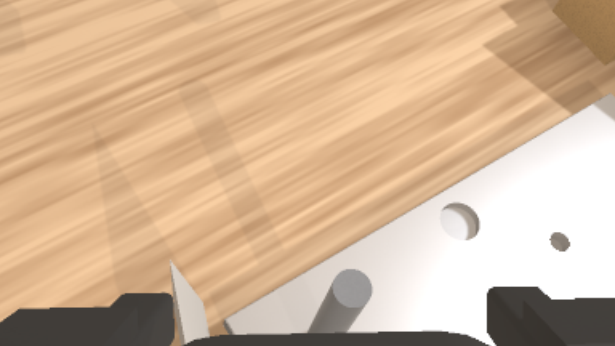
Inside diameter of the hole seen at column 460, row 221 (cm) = 1.7
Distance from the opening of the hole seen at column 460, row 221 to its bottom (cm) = 0.5
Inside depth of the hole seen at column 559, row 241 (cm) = 0.7
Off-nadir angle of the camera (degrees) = 30
